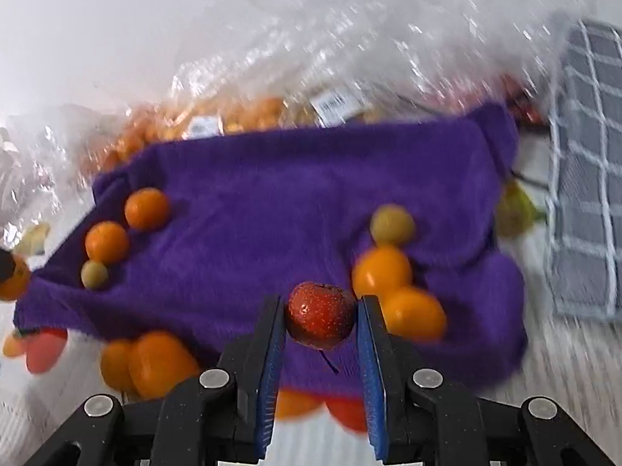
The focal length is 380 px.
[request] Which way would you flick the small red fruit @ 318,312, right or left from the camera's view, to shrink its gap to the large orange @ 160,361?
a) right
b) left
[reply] b
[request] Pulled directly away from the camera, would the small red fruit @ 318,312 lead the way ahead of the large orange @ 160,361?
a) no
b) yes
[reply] a
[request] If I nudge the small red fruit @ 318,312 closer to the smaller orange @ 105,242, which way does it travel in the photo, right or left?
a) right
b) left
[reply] b
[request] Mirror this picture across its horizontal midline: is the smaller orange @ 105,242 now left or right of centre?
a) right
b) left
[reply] b
